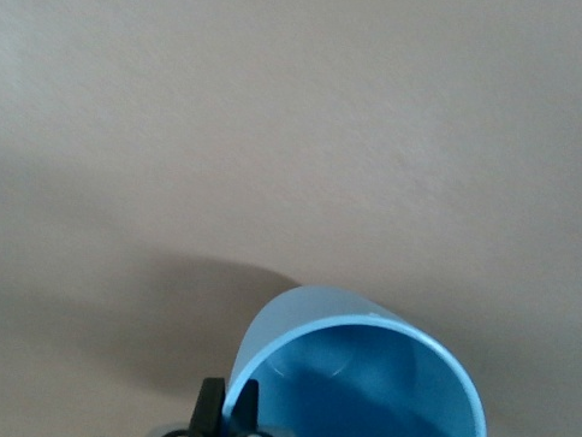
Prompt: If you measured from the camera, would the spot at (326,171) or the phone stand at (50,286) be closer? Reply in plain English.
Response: This photo doesn't show any phone stand.

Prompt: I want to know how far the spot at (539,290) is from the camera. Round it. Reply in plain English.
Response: I'd estimate 0.28 meters.

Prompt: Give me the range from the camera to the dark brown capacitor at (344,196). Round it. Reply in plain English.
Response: I don't see any dark brown capacitor in this image.

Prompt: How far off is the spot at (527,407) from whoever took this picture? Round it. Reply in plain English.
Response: Approximately 0.29 meters.

